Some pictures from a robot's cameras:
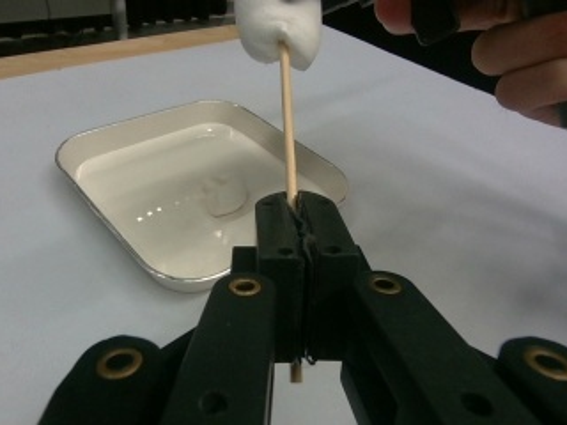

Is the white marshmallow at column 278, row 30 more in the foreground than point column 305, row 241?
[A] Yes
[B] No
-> B
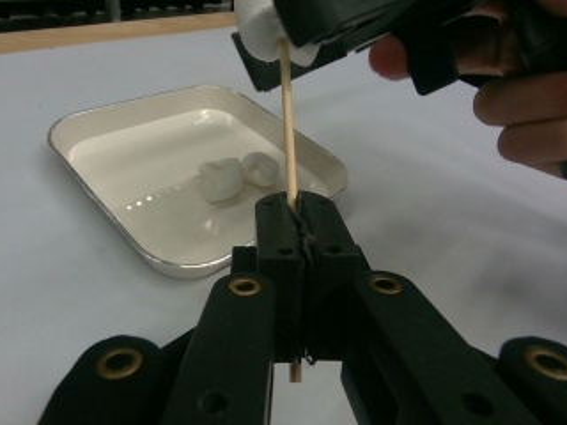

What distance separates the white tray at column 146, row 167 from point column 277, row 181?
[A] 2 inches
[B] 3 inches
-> B
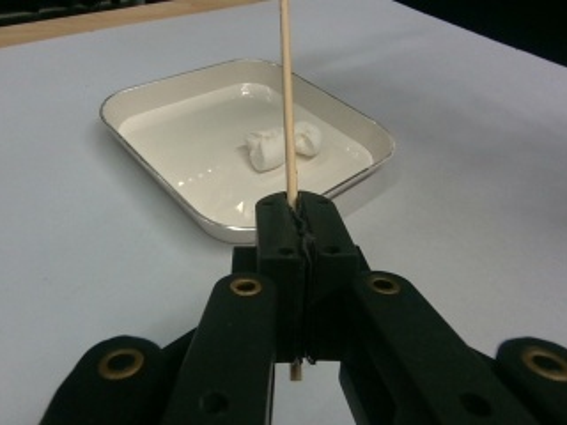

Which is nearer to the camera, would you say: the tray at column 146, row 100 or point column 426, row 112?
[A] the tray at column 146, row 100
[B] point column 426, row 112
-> A
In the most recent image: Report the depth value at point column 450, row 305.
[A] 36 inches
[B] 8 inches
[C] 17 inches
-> B
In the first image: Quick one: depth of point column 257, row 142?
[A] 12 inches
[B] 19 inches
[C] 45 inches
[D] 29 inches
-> A
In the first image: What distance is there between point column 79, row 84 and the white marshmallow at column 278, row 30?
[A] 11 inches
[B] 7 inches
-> A
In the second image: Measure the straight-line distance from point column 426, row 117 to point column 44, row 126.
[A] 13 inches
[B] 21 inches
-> A
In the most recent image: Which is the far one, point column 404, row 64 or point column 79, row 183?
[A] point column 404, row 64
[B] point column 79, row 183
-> A
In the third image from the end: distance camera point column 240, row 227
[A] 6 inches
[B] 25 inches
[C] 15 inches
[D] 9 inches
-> D
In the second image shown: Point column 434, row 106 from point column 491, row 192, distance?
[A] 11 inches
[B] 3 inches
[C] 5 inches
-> C
